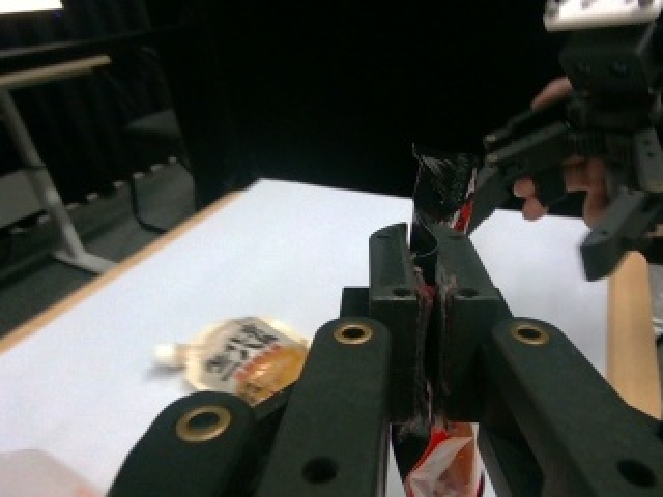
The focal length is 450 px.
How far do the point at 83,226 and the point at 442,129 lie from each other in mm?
1730

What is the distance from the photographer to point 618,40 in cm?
21.4

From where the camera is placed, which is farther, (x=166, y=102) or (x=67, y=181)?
(x=166, y=102)

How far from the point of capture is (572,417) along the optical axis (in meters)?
0.052

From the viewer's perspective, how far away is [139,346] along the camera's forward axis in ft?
1.393

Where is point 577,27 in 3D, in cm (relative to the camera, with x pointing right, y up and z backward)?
(13.2, 11.9, -22.9)

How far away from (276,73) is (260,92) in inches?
3.85

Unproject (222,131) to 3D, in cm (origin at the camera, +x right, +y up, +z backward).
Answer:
(-37.2, 40.5, -159.7)

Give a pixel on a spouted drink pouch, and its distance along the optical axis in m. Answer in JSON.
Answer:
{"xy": [245, 359], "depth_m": 0.370}

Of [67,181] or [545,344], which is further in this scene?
[67,181]

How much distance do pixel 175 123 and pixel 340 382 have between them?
6.284 ft

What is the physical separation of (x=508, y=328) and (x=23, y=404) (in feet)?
1.407

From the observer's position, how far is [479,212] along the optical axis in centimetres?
25.4

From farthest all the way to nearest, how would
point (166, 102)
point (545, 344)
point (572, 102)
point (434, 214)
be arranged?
point (166, 102)
point (572, 102)
point (434, 214)
point (545, 344)

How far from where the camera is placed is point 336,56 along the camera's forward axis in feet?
4.001

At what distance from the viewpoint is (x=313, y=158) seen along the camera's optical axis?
143.5 cm

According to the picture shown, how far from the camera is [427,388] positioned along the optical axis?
90 mm

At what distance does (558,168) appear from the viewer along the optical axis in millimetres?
263
